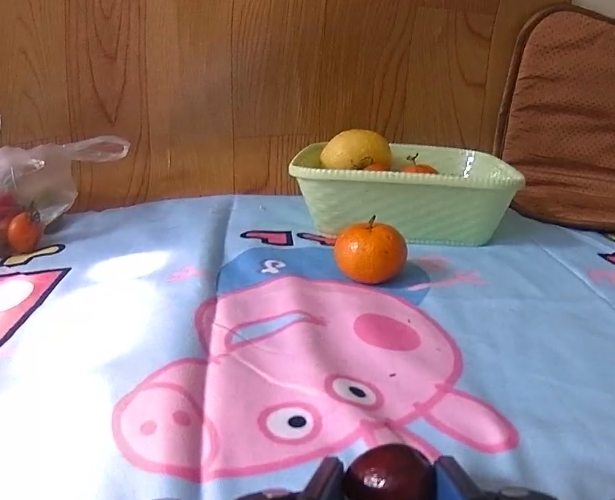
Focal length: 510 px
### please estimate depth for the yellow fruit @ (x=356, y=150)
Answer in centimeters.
43.6cm

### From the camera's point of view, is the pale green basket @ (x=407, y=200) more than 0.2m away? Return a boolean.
true

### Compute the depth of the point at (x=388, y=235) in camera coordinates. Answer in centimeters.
29.1cm

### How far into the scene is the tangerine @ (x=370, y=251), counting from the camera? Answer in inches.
11.3in

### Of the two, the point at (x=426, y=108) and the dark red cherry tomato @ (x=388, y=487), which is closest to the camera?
the dark red cherry tomato @ (x=388, y=487)

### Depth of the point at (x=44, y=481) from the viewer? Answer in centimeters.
15.8cm

